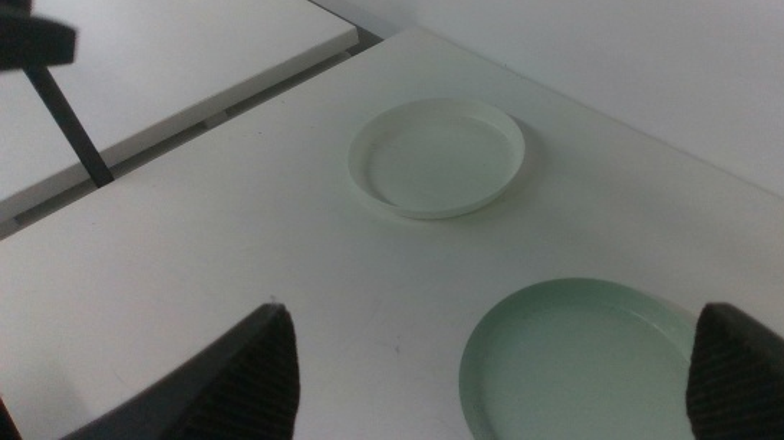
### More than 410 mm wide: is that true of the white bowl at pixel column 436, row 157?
nope

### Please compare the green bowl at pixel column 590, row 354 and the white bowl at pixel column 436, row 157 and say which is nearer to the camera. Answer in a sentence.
The green bowl is nearer the lens.

